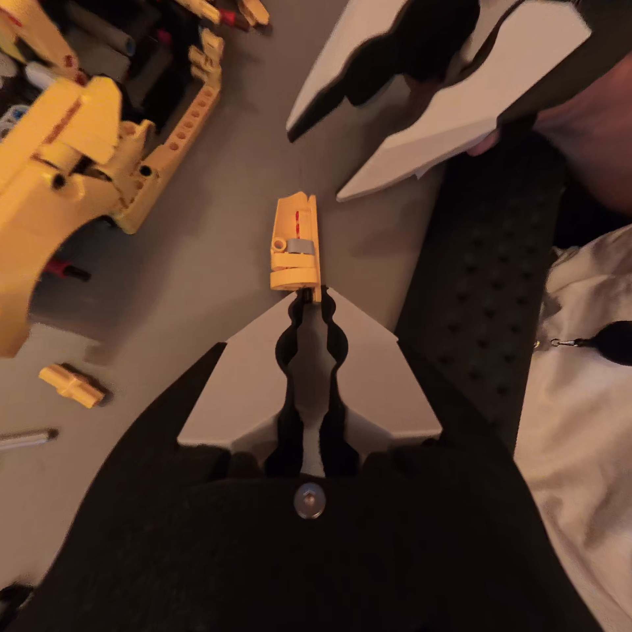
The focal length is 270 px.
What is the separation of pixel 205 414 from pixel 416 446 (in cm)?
5.4

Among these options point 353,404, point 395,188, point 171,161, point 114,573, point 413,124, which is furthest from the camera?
point 395,188

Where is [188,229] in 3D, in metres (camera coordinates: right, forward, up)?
(-0.068, 0.143, 0.046)

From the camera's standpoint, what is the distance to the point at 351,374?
0.270ft

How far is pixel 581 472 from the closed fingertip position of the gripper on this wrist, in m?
0.240

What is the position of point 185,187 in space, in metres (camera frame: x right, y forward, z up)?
(-0.071, 0.145, 0.071)

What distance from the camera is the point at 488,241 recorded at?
7.22 inches

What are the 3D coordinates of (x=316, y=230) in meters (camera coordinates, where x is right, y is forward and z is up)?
(0.000, 0.150, 0.048)

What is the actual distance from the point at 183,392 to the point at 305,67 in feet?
0.721

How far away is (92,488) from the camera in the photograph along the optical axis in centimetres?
5.7

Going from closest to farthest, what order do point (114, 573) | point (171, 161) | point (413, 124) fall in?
point (114, 573) < point (413, 124) < point (171, 161)

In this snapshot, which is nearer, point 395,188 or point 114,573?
point 114,573

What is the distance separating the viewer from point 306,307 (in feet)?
0.517

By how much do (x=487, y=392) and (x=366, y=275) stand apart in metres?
0.104

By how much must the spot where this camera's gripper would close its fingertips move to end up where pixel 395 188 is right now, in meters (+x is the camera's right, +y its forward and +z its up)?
(0.057, 0.037, 0.077)

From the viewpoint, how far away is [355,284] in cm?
16.9

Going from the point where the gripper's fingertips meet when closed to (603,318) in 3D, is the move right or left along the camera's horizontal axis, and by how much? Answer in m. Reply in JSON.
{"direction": "right", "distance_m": 0.226}

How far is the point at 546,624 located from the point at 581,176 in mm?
360

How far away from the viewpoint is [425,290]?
16.9cm

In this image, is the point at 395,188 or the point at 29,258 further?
the point at 395,188

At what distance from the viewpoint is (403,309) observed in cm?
17.1

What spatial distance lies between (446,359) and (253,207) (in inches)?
5.71

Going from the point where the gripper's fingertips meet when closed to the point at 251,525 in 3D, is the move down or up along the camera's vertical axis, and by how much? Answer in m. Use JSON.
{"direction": "down", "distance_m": 0.051}

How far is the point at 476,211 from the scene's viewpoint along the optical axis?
0.185m

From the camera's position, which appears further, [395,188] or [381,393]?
[395,188]

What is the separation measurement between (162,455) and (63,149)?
0.341 ft

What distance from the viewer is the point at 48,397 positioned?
0.115 meters
